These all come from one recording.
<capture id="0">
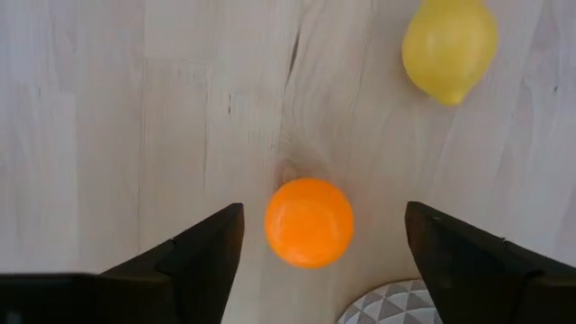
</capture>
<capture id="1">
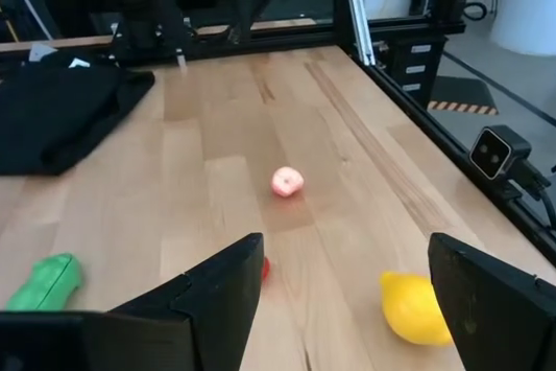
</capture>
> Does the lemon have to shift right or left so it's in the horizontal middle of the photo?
left
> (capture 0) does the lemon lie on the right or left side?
right
